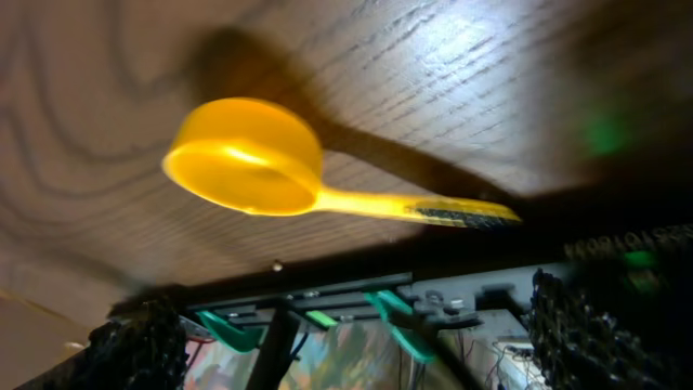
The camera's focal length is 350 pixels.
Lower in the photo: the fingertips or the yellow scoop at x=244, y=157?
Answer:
The fingertips.
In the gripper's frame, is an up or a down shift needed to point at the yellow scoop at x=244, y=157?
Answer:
Up.
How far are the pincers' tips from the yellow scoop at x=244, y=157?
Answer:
About 2.7 inches.
